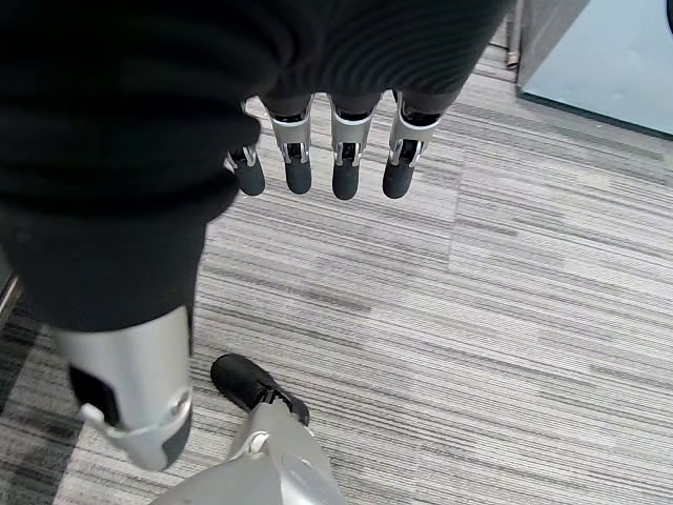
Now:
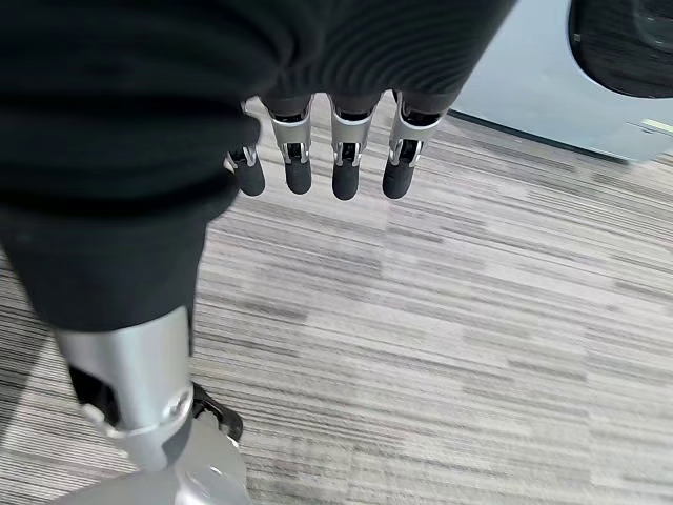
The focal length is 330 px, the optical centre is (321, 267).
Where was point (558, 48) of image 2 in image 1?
[652, 26]
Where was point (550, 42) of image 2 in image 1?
[643, 19]
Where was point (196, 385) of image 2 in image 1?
[264, 372]
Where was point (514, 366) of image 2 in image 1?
[596, 372]
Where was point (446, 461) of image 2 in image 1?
[520, 468]
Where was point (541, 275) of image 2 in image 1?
[626, 273]
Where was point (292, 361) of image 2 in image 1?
[357, 353]
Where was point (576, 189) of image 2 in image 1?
[665, 180]
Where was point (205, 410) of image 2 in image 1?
[276, 397]
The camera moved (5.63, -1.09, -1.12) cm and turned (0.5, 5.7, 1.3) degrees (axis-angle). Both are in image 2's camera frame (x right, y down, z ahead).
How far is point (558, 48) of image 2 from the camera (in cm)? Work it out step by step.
In image 1: (652, 26)
Lens distortion: too large to triangulate
Depth by eye ≈ 61.1 cm
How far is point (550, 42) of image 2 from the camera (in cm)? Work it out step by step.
In image 1: (643, 19)
Lens distortion: too large to triangulate
Depth by eye ≈ 60.5 cm
